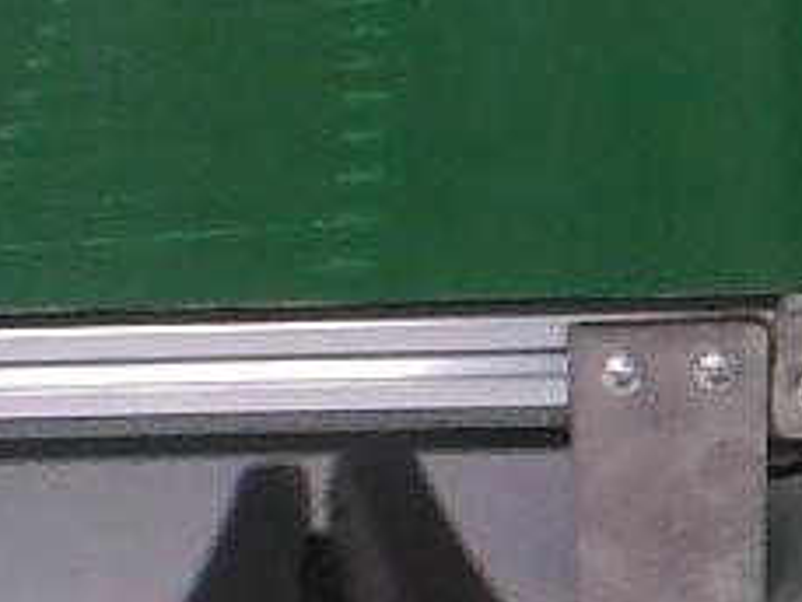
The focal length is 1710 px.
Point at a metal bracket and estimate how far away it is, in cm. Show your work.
Pixel: (667, 393)
Endpoints: (576, 467), (765, 467)
Apparent size = 765 − 576 = 189 px
Actual size ≈ 3.2 cm
Depth = focal length × actual size / apparent size = 1710 × 3.2 / 189 = 29.0 cm
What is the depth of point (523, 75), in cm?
35.2
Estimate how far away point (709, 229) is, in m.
0.300
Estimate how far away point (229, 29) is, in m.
0.381
